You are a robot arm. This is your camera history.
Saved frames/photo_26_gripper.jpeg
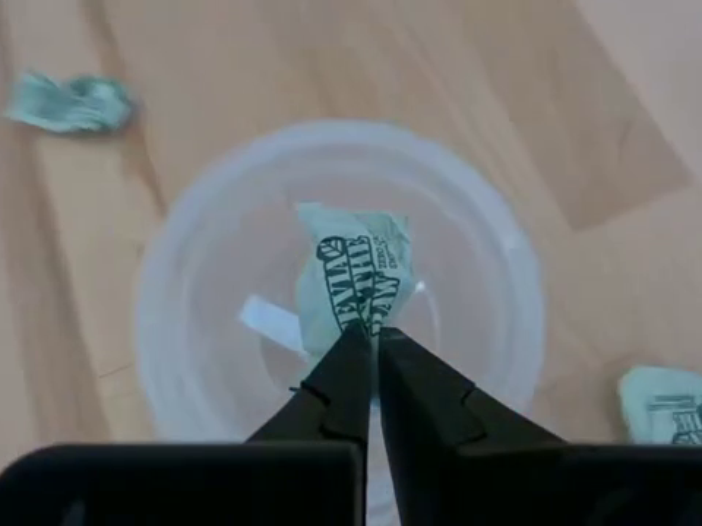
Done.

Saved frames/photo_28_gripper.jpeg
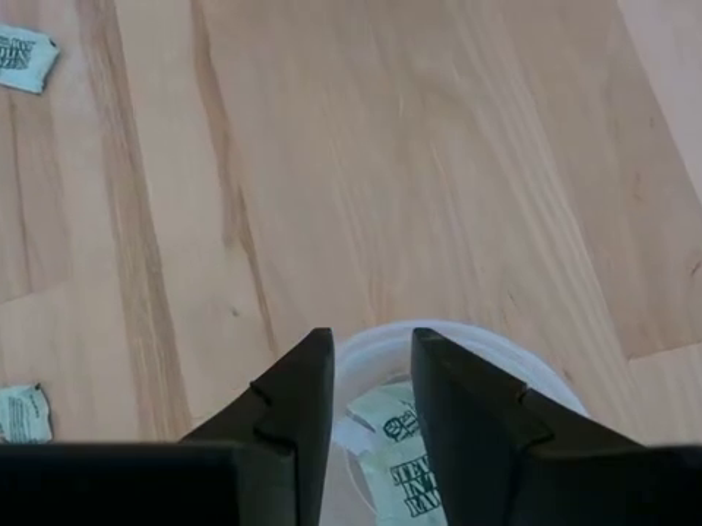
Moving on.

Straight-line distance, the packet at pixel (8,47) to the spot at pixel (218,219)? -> 16.2 centimeters.
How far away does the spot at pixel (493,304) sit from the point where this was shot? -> 20.3 centimeters.
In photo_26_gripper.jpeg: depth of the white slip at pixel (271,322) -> 17.3 centimeters.
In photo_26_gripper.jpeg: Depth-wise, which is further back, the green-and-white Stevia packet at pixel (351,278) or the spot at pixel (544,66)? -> The spot at pixel (544,66).
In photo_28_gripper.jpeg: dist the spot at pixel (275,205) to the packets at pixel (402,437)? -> 11.6 centimeters.
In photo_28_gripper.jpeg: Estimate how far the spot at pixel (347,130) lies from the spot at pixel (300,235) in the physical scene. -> 5.4 centimeters.
